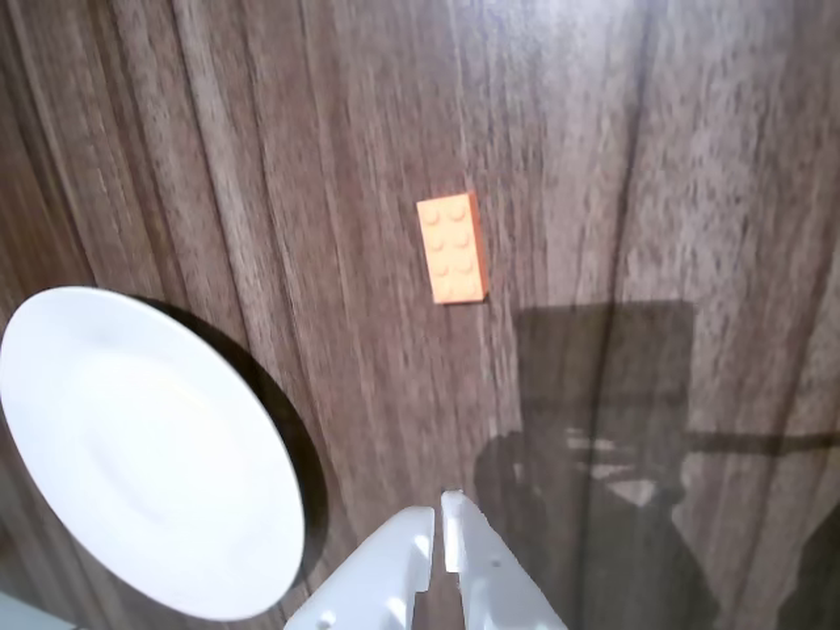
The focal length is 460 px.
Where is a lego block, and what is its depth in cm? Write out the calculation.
Position in the image: (453, 248)
Opposite edges: (445, 197), (463, 302)
Size in the image = √((463 − 445)² + (302 − 197)²) = 107 px
Real size ≈ 3.5 cm
Distance = focal length × real size / size in the image = 460 × 3.5 / 107 = 15.0 cm
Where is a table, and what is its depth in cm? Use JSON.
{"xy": [735, 197], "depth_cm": 12.7}
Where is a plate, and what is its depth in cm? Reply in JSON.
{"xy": [146, 448], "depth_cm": 25.8}
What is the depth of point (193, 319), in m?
0.221
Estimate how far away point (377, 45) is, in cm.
15.0
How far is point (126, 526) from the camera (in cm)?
27.4
